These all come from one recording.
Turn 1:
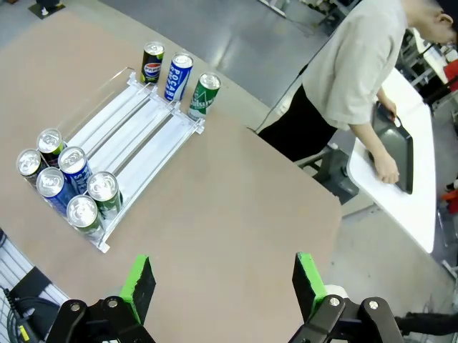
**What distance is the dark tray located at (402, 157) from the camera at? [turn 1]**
96.4 centimetres

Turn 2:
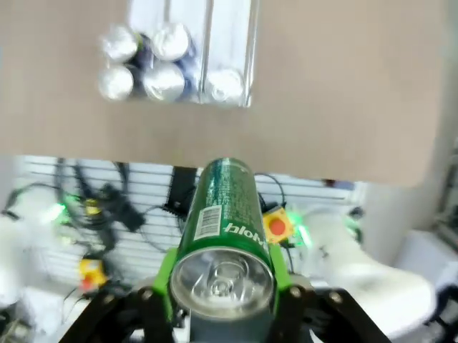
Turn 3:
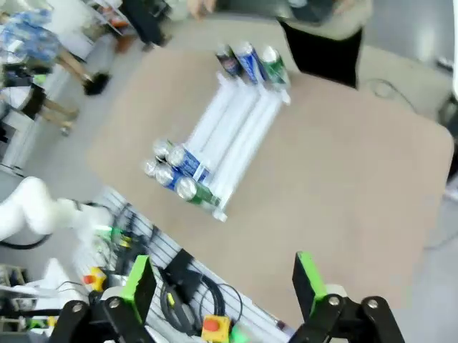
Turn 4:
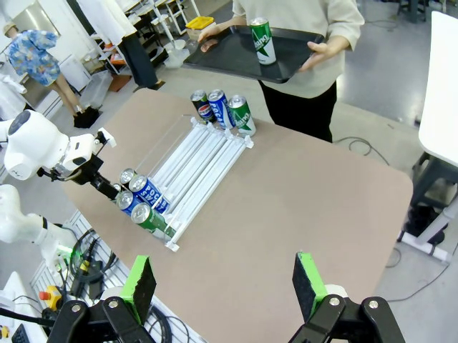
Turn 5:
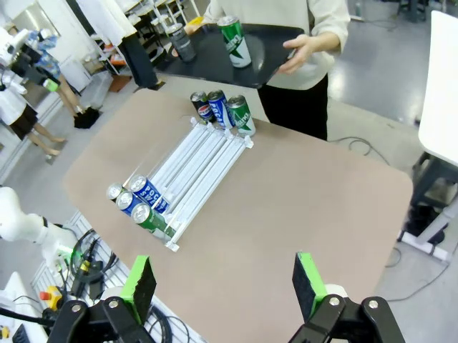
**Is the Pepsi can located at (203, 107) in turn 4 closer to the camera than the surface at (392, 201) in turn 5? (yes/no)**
No

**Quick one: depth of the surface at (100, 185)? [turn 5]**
88.2 centimetres

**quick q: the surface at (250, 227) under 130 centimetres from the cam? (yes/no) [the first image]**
Yes

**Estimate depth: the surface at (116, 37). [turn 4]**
202.1 centimetres

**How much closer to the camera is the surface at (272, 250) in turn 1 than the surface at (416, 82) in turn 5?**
117.9 centimetres

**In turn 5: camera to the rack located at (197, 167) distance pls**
76.6 centimetres

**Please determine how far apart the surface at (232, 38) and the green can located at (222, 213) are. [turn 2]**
37.8 centimetres

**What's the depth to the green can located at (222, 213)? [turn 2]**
12.8 centimetres

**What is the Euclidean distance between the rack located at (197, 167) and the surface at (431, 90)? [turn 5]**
85.2 centimetres

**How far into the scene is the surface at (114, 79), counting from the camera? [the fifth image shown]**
326.5 centimetres

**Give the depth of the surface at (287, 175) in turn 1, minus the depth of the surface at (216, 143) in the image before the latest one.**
-10.7 centimetres

